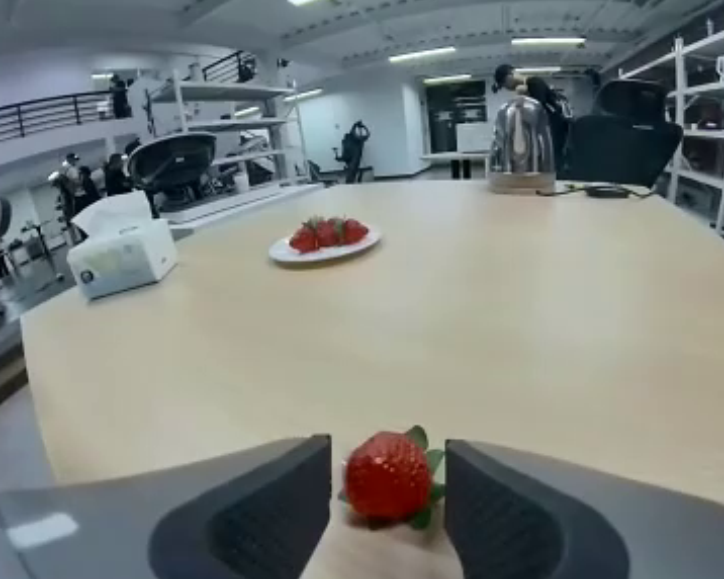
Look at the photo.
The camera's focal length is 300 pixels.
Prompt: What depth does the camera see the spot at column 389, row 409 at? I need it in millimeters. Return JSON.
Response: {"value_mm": 150}

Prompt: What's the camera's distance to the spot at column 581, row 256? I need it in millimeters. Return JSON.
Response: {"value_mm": 276}

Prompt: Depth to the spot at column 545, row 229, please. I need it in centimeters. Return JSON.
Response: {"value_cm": 36.6}

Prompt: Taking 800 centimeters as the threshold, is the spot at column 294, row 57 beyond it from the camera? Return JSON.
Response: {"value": false}

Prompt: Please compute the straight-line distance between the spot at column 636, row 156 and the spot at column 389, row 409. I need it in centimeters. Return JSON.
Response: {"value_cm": 139.8}

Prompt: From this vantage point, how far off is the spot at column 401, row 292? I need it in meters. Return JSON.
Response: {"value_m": 0.265}

